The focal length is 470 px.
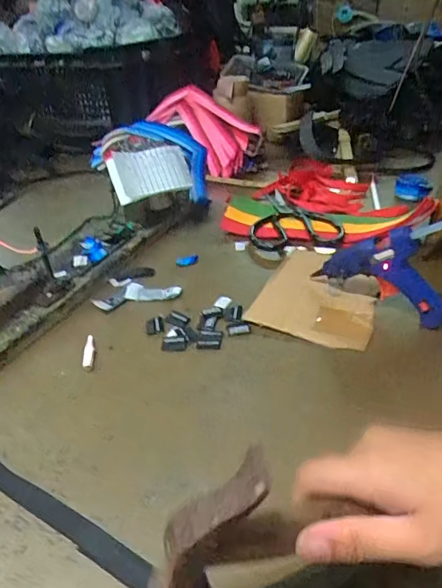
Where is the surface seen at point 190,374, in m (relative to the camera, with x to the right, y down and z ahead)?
(-0.029, 0.076, 0.446)

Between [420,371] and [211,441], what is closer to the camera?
[211,441]

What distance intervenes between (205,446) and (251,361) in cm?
10.3

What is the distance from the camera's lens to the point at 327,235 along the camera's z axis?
653 millimetres

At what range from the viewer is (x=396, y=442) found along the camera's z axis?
243 millimetres

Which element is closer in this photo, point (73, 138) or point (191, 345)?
point (191, 345)

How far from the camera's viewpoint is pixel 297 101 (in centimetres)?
100.5

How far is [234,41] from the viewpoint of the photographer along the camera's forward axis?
1494 mm

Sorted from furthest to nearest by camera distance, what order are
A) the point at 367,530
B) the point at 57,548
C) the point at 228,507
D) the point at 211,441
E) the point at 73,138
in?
the point at 73,138 > the point at 211,441 > the point at 57,548 > the point at 367,530 > the point at 228,507

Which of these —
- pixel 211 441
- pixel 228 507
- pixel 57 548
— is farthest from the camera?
pixel 211 441

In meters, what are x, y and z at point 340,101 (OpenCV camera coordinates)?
(0.247, -0.401, 0.976)

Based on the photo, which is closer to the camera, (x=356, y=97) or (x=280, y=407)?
(x=280, y=407)

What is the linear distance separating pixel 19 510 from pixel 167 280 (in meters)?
0.318

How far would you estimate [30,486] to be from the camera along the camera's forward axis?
13.79 inches

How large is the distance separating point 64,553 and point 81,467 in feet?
0.214

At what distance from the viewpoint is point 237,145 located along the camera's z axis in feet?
2.785

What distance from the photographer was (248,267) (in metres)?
0.597

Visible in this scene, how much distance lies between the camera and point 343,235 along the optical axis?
64.8cm

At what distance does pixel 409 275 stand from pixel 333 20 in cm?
120.4

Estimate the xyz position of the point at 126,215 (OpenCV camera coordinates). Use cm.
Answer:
(-13.5, -11.1, 66.7)

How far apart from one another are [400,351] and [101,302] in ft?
1.062

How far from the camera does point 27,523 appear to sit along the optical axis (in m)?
0.328

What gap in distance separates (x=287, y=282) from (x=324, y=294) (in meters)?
0.047
